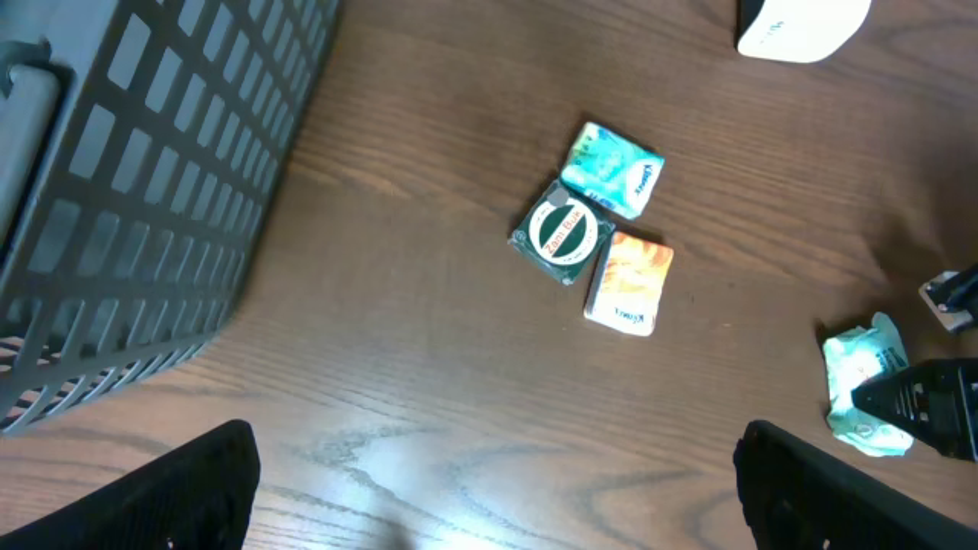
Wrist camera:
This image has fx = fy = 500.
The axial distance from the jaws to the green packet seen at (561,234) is 30.3 centimetres.
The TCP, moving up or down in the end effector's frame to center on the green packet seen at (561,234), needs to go 7.4 centimetres down.
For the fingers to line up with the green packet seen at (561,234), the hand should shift 5.5 centimetres to the right.
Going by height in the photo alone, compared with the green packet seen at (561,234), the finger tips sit lower.
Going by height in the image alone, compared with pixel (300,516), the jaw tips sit higher.
